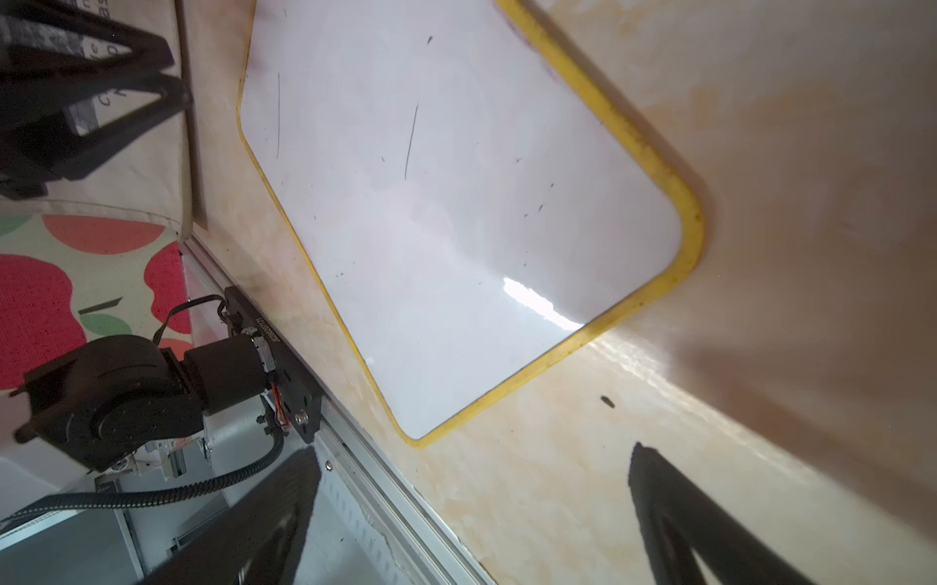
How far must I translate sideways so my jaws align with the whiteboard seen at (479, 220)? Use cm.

About 0.4 cm to the right.

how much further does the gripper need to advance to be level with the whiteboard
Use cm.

8.7 cm from the fingertips.

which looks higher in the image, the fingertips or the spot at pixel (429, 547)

The fingertips are higher in the image.

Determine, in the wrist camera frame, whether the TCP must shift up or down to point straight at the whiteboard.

That's a move up.

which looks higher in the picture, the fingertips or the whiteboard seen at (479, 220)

The whiteboard seen at (479, 220) is higher in the picture.

